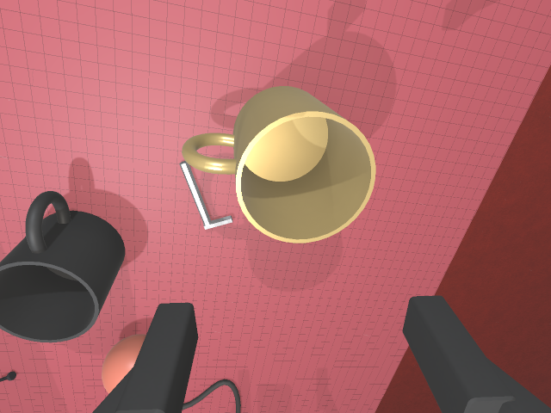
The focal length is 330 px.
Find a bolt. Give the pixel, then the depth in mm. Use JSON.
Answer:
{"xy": [9, 376], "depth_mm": 376}

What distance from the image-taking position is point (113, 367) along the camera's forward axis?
331 millimetres

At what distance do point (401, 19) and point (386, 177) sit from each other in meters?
0.139

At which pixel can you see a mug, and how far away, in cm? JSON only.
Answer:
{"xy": [293, 165], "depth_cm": 30.7}

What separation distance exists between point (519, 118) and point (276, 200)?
0.254 meters

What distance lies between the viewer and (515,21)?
0.278m

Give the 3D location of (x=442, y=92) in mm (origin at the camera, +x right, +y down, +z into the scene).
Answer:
(151, -103, 298)

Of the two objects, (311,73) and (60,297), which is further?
(60,297)

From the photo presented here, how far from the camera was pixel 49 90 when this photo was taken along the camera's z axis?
25.6cm

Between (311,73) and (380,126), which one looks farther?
(380,126)

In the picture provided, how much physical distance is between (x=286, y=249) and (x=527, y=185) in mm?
1504

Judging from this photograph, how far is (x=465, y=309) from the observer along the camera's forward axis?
5.654 ft

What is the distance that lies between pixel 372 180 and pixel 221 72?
150 millimetres

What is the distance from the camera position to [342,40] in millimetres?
267

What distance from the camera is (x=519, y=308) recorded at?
177.8 centimetres

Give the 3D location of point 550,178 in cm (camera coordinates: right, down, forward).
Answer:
(117.6, -12.0, 140.7)

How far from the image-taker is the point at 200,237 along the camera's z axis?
0.334 m

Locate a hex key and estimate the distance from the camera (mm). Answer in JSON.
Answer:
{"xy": [200, 200], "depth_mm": 308}

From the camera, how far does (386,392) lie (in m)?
1.979
